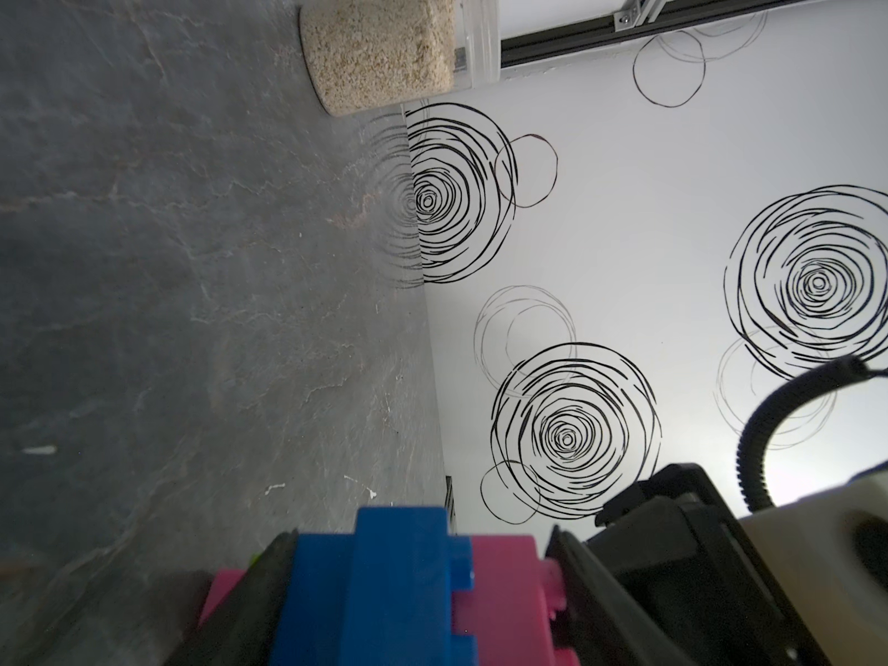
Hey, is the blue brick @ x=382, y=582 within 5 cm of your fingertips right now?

Yep

